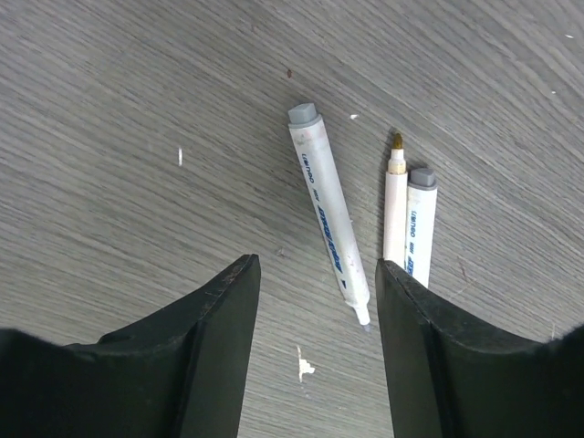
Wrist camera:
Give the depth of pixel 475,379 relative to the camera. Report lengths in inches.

Looks like 1.9 in.

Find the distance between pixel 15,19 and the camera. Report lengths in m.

I'd estimate 0.133 m.

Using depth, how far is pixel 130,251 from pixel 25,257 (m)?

Roughly 0.040 m in a straight line.

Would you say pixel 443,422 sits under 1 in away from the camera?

No.

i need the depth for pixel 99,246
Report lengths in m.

0.166 m, roughly.

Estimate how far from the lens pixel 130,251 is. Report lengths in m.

Around 0.168 m.

